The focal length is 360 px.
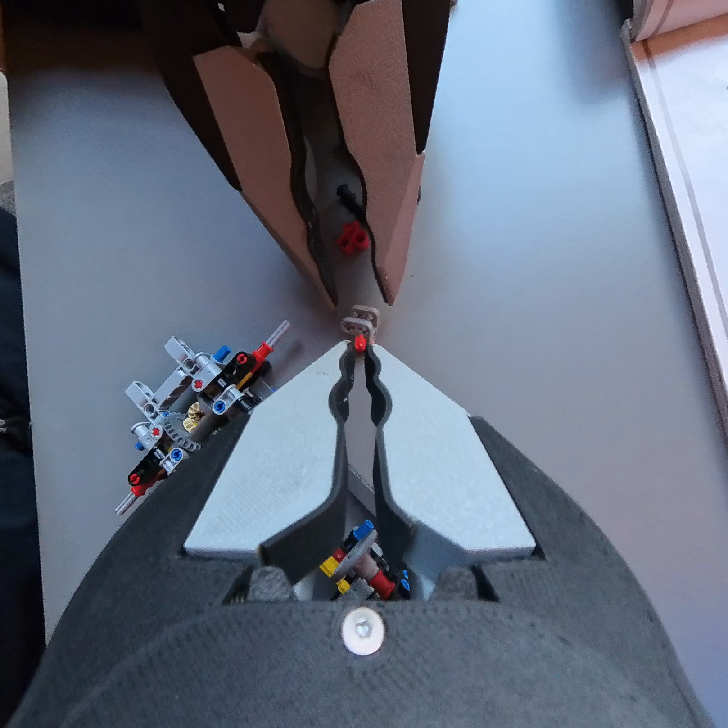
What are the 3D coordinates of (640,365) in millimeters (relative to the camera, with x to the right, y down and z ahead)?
(124, 2, 163)

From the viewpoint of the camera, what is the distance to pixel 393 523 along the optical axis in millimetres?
70

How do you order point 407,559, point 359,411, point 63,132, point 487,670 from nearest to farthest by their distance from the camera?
point 487,670 < point 407,559 < point 359,411 < point 63,132

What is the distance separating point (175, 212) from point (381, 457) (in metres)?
0.214

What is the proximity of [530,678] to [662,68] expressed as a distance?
0.246 m

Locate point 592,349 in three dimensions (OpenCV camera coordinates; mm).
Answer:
(105, -6, 168)

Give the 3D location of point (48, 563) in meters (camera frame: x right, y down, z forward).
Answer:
(-0.188, 0.120, 0.209)

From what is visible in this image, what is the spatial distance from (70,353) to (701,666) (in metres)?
0.356

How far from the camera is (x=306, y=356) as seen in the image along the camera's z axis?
0.195 meters

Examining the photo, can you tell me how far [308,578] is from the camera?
0.585ft

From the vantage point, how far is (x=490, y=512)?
7.0 centimetres

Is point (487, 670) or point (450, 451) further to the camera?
point (450, 451)

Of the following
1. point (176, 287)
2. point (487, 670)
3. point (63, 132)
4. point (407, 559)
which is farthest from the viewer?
point (63, 132)

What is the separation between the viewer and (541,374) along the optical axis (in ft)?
0.561

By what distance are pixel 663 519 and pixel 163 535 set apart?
0.191m

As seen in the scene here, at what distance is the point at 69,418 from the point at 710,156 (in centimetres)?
35.9

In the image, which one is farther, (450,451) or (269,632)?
(450,451)

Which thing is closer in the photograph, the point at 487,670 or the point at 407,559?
the point at 487,670

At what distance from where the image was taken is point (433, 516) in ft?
0.225

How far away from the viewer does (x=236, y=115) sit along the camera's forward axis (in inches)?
5.12

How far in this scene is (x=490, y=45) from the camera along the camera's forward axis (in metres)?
0.196

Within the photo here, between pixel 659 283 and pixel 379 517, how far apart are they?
171 mm

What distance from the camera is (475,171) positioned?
0.622 ft
